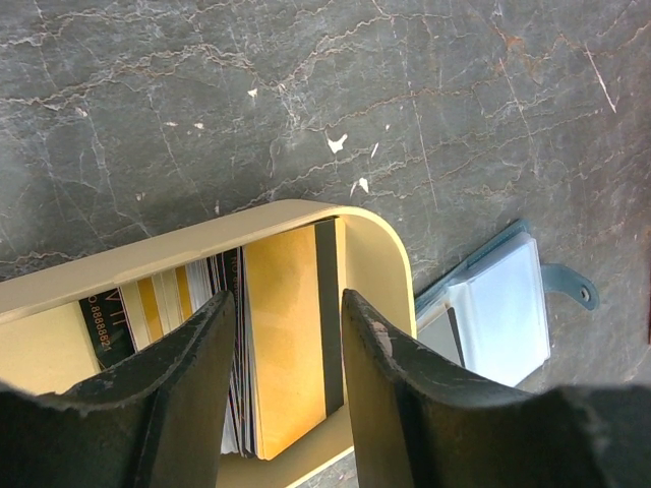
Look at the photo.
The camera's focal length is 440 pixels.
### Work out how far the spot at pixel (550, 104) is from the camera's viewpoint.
Somewhere near 11 inches.

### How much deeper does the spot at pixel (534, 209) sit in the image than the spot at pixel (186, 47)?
Depth difference is 6 inches.

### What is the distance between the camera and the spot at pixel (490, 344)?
Roughly 11 inches.

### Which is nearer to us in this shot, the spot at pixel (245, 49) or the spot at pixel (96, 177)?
The spot at pixel (96, 177) is in front.

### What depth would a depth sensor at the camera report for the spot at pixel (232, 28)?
Close to 6 inches.

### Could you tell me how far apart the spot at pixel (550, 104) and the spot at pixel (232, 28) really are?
Looks like 9 inches.

